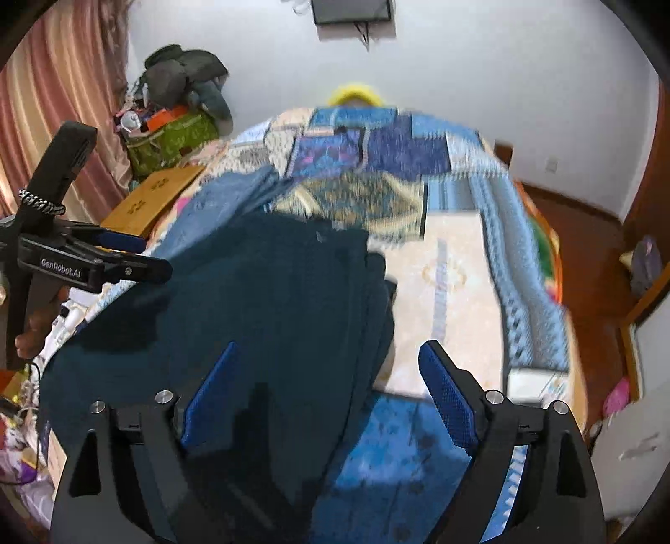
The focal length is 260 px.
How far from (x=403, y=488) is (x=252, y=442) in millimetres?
111

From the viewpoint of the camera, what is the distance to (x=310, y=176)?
1.816 feet

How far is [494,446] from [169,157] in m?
1.814

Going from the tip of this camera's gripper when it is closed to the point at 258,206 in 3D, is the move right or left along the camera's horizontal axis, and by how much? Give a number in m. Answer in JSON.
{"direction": "left", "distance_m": 0.119}

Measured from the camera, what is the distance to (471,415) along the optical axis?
60mm

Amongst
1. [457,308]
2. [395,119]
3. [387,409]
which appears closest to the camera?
[387,409]

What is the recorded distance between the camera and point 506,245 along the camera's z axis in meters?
0.301

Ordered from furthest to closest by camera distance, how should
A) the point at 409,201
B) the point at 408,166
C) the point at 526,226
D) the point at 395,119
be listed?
the point at 395,119 > the point at 408,166 > the point at 409,201 > the point at 526,226

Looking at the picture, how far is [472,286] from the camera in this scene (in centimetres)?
25.6

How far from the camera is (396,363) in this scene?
21.9cm

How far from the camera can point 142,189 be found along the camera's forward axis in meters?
0.772

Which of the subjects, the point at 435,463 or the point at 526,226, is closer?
the point at 435,463

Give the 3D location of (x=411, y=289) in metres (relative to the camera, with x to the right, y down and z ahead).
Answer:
(0.093, 0.013, 0.279)

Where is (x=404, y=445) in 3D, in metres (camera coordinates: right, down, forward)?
(0.058, 0.126, 0.160)

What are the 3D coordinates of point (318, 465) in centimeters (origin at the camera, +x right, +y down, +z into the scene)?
(-0.6, 11.9, 13.4)

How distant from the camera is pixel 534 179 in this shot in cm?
120.3

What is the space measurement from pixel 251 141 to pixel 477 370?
79.8 centimetres

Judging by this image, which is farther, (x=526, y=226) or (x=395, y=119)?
(x=395, y=119)

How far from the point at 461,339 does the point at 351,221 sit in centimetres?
23.4

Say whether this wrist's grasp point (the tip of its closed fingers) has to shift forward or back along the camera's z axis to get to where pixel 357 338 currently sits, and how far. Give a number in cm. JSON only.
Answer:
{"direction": "forward", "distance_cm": 5.2}

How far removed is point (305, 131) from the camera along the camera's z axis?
66.3 cm

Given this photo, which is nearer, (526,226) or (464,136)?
(526,226)

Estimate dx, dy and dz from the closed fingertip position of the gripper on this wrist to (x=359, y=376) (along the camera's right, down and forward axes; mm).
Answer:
(21, 32, 41)

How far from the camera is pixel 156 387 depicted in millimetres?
151

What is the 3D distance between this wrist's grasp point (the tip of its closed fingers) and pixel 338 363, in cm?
4.8

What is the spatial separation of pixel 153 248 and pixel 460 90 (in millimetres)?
1550

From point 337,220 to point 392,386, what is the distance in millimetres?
256
